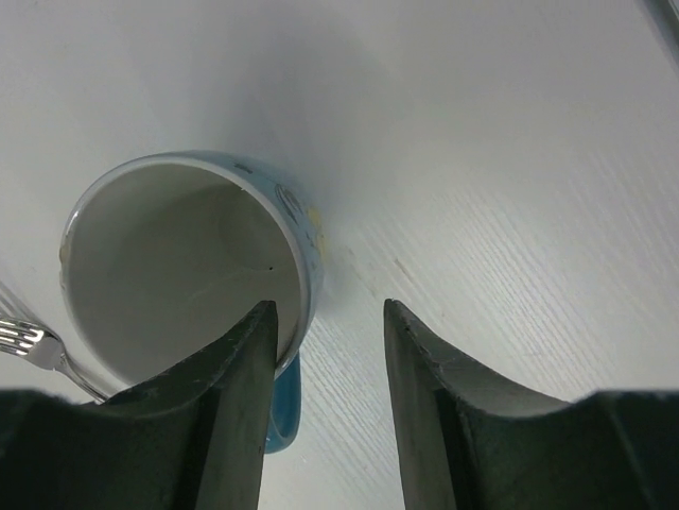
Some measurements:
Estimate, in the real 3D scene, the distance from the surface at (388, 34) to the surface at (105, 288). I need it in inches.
Best guess: 6.5 in.
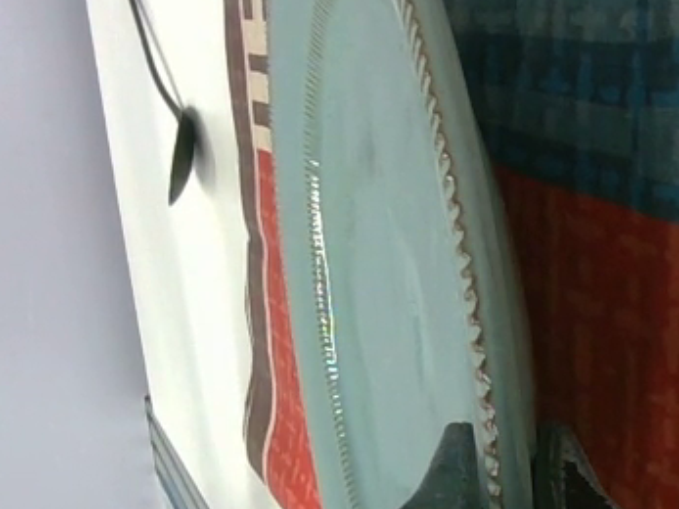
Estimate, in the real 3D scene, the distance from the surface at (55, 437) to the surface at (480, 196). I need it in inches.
Best guess: 29.9 in.
